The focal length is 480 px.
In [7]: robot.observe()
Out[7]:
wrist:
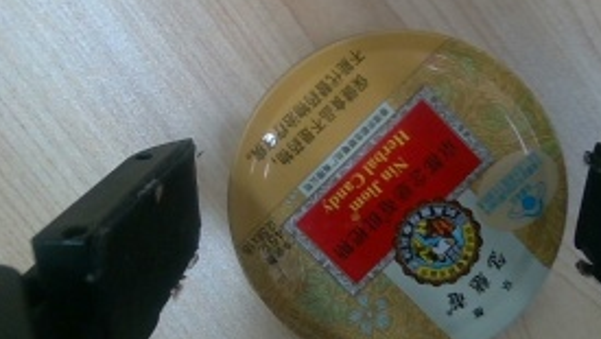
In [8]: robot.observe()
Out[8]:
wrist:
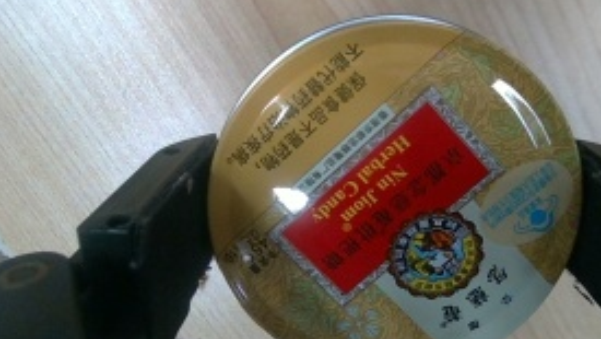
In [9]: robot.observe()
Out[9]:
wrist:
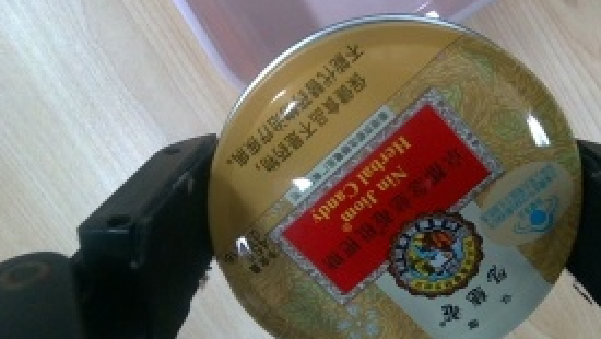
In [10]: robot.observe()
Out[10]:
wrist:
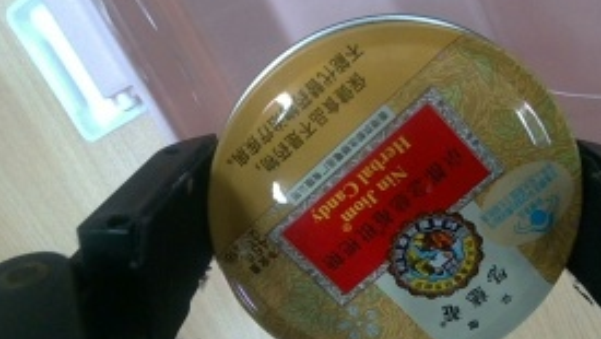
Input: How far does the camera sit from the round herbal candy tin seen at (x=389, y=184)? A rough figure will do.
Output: In camera coordinates, the round herbal candy tin seen at (x=389, y=184) has a depth of 8 cm.
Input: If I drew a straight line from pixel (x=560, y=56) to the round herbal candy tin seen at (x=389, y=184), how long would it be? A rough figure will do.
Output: The real-world distance between pixel (x=560, y=56) and the round herbal candy tin seen at (x=389, y=184) is approximately 16 cm.
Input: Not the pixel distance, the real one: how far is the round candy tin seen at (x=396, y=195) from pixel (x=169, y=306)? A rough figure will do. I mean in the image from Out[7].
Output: The real-world distance between the round candy tin seen at (x=396, y=195) and pixel (x=169, y=306) is approximately 7 cm.
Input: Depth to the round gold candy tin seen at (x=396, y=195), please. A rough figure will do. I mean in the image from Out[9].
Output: From the lens, the round gold candy tin seen at (x=396, y=195) is about 8 cm away.
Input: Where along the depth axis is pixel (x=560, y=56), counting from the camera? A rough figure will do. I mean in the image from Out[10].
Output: Along the camera's viewing axis, pixel (x=560, y=56) is 20 cm out.
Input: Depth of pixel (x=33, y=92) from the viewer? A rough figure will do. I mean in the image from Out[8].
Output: The range from the camera to pixel (x=33, y=92) is 16 cm.
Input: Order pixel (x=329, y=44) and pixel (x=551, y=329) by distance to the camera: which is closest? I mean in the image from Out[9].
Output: From the camera's viewpoint, the closer of pixel (x=329, y=44) and pixel (x=551, y=329) is pixel (x=329, y=44).
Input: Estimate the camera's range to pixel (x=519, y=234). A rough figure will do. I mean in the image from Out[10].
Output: The distance between the lens and pixel (x=519, y=234) is 8 cm.
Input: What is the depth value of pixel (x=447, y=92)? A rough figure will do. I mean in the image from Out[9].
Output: The z-distance from the camera to pixel (x=447, y=92) is 8 cm.
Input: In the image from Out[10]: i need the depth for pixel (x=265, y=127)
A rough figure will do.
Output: In camera coordinates, pixel (x=265, y=127) has a depth of 8 cm.
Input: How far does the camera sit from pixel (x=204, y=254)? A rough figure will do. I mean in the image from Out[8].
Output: Pixel (x=204, y=254) lies at roughly 9 cm from the camera.
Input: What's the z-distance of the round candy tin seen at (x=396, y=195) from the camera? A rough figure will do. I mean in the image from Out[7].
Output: From the lens, the round candy tin seen at (x=396, y=195) is about 10 cm away.
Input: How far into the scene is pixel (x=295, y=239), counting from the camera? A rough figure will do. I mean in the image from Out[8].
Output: Measured from the camera, pixel (x=295, y=239) is 8 cm away.
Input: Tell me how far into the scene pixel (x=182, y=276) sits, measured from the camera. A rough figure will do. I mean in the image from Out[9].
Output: The depth of pixel (x=182, y=276) is 8 cm.
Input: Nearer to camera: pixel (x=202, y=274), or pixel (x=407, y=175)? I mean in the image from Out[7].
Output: Weighing pixel (x=202, y=274) against pixel (x=407, y=175) for camera distance, the nearer is pixel (x=407, y=175).
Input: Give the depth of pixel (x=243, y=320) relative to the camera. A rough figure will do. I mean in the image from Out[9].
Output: Pixel (x=243, y=320) sits 27 cm from the camera.
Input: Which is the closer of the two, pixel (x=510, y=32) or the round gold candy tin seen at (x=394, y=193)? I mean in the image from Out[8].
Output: For pixel (x=510, y=32) versus the round gold candy tin seen at (x=394, y=193), closer to the camera is the round gold candy tin seen at (x=394, y=193).
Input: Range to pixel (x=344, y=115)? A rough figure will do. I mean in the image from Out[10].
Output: The picture puts pixel (x=344, y=115) at a depth of 8 cm.
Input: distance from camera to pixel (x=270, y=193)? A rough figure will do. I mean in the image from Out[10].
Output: In camera coordinates, pixel (x=270, y=193) has a depth of 8 cm.
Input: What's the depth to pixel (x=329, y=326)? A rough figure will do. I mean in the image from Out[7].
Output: The range from the camera to pixel (x=329, y=326) is 10 cm.
